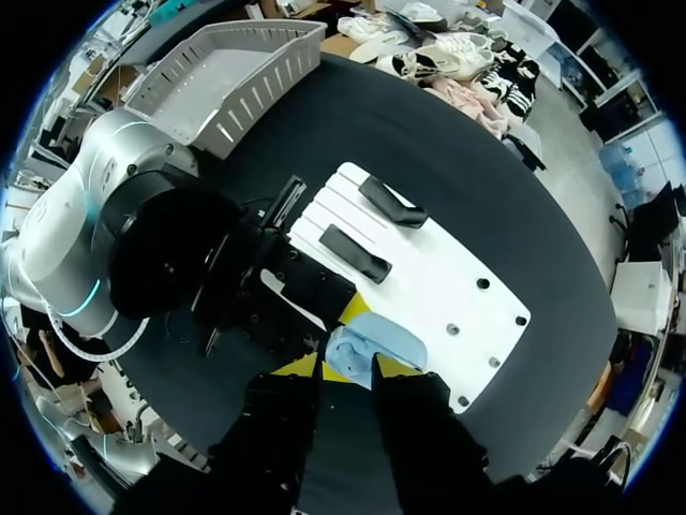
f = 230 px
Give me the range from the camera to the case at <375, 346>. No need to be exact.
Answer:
About 115 mm.
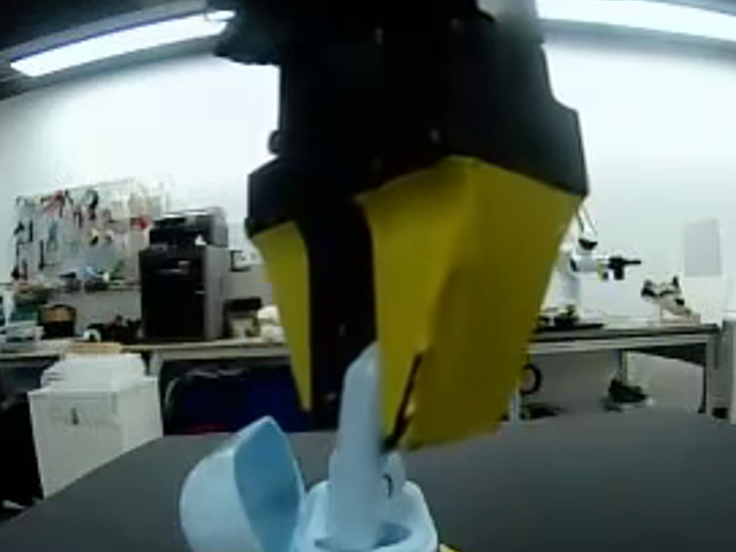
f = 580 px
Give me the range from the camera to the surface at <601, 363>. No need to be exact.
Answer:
About 3009 mm.
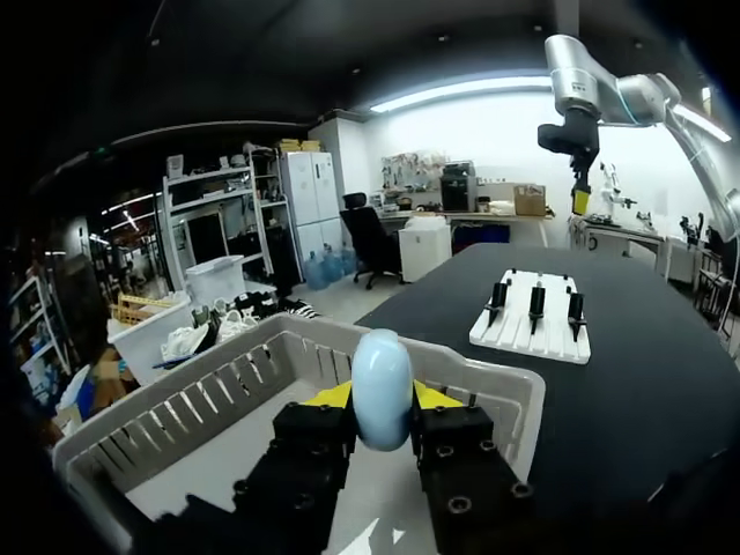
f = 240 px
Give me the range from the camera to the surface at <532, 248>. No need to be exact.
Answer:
About 726 mm.
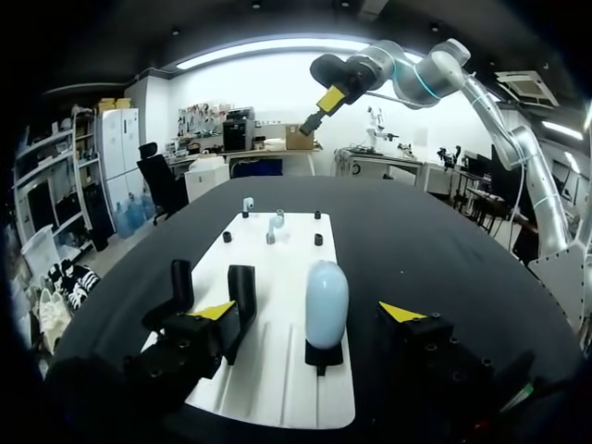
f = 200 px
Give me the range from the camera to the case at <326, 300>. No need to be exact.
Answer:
About 95 mm.
